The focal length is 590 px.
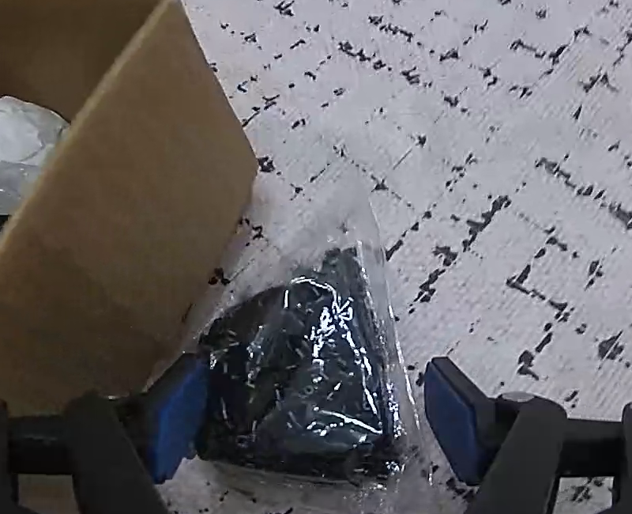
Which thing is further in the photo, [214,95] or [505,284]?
[505,284]

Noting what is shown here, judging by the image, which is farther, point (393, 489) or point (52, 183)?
point (393, 489)

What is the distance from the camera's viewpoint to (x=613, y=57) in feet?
0.66

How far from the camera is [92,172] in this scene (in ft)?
0.40

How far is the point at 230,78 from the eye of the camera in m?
0.24

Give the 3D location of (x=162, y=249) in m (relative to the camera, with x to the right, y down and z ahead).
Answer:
(-0.042, -0.002, 0.156)

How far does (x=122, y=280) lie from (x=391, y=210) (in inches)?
3.78

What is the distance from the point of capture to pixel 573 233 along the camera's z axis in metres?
0.18

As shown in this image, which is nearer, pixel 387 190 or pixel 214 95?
pixel 214 95

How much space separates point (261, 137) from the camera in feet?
0.73

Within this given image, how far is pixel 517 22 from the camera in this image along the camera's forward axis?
0.727 ft

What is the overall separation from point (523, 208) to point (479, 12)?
9.7 centimetres

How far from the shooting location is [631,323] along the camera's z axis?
163mm

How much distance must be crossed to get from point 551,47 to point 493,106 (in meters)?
0.04

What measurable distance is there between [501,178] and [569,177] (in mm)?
24

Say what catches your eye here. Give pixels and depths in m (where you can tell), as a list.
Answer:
- white bag [13, 153]: 0.190 m
- box [9, 209]

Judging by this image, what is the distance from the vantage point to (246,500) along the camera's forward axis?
0.16 meters

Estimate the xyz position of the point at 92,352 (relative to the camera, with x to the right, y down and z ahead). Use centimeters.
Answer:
(-5.6, 2.4, 14.0)
